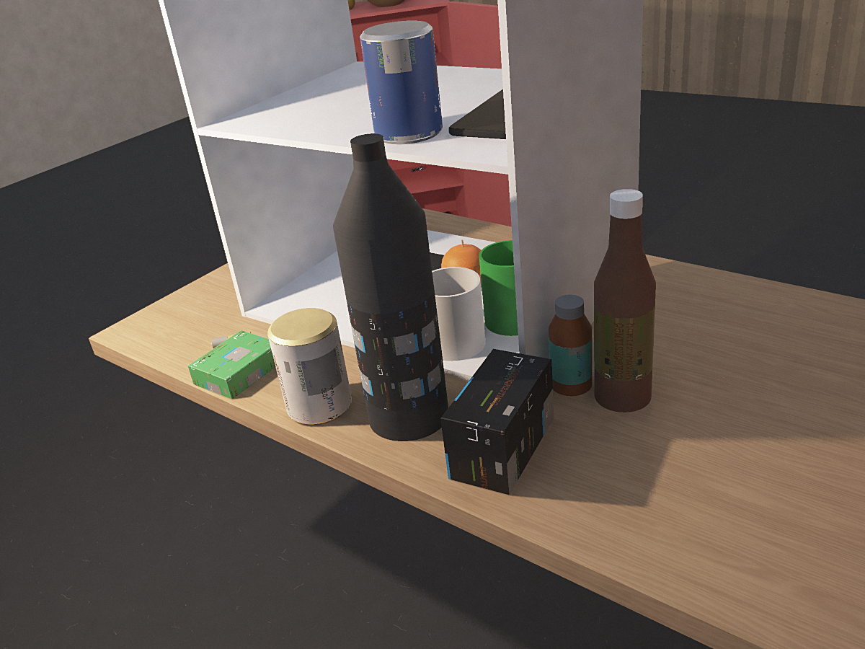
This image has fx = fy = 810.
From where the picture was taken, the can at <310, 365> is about 845 millimetres away.
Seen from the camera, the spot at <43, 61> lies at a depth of 3692 millimetres.
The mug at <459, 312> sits 921 millimetres from the camera.
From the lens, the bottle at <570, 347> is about 851 millimetres away.
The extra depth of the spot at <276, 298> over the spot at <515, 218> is 356 millimetres.
